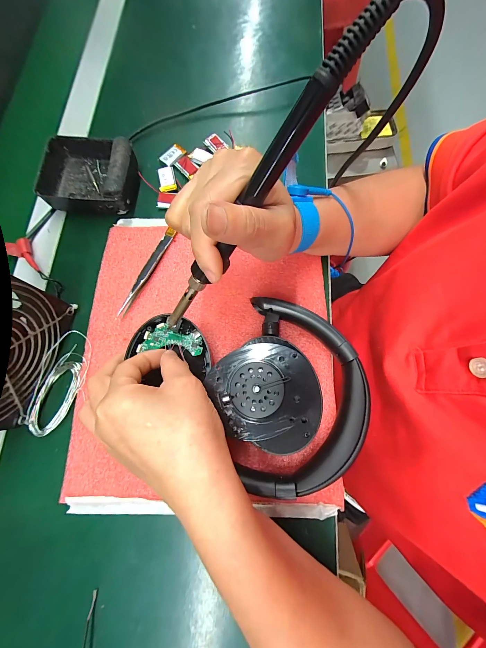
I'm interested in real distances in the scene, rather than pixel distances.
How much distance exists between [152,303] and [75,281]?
0.093 meters

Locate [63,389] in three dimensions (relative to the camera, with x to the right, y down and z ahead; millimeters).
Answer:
(-172, 63, 250)

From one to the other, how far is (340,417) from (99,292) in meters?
0.255

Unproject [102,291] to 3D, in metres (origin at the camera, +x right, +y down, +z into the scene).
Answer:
(-0.143, -0.033, 0.267)

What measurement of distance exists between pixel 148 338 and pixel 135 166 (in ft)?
0.694

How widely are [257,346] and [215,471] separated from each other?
0.097m

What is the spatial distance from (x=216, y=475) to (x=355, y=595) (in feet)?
0.474

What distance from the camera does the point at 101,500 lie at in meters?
0.220

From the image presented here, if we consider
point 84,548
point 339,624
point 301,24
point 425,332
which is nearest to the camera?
point 339,624

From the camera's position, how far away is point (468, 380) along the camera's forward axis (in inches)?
6.21

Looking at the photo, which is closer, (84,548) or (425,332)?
(425,332)

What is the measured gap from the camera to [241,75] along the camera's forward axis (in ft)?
1.157

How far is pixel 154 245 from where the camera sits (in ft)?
0.911

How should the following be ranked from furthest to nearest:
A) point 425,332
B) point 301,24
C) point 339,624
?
point 301,24 → point 425,332 → point 339,624

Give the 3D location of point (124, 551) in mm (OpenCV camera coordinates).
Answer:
(-97, 185, 213)

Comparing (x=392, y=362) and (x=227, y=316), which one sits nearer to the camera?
(x=392, y=362)

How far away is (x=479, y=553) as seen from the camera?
13.8cm

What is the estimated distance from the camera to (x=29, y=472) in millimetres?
230

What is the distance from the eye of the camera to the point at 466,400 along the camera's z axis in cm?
15.7

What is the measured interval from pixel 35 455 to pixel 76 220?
0.246m

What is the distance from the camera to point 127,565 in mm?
211

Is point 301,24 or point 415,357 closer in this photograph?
point 415,357

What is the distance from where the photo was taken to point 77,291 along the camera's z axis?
27.6 cm
